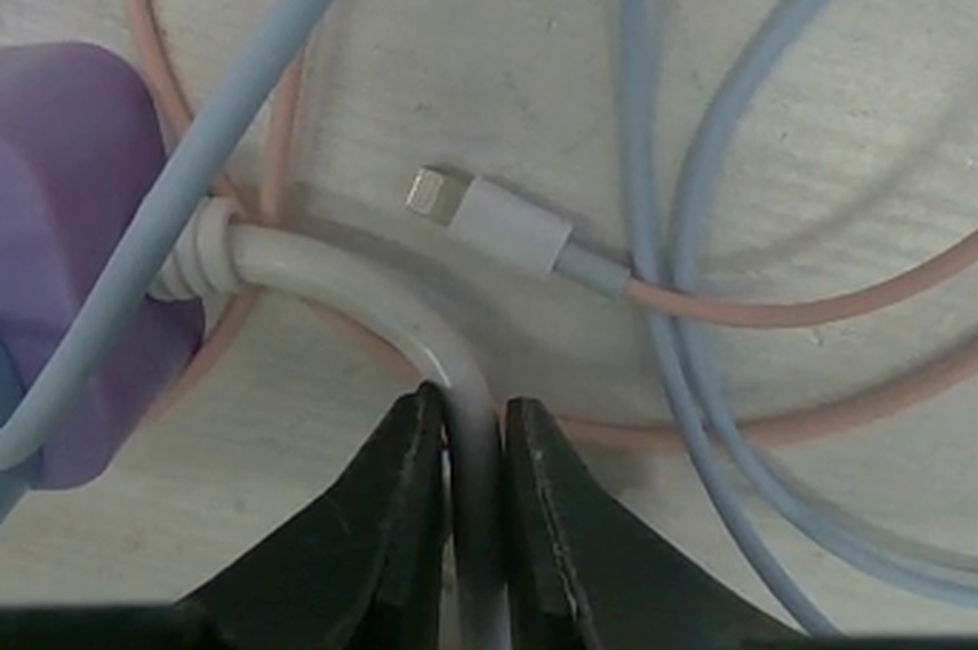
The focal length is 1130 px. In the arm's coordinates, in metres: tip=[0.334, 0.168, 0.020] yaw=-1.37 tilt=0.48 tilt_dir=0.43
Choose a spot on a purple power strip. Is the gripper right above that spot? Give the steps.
Purple power strip: at (27, 149)
Going straight down, the gripper lands at: (474, 423)
Offset right in the image ≈ -0.048 m
Offset up in the image ≈ 0.041 m
Image right, in the arm's axes = (cos(yaw), sin(yaw)) = (cos(-1.37), sin(-1.37)) = (0.199, -0.980)
Image up, in the arm's axes = (-sin(yaw), cos(yaw)) = (0.980, 0.199)
Move = offset right × image right + offset up × image up = -0.048 × (0.199, -0.980) + 0.041 × (0.980, 0.199) = (0.031, 0.055) m
Target = tip + move = (0.334, 0.168) + (0.031, 0.055) = (0.365, 0.223) m
Distance to move = √(0.031² + 0.055²) = 0.063 m
Lined up (within 0.02 m)? 0.063 ≥ 0.02, so no
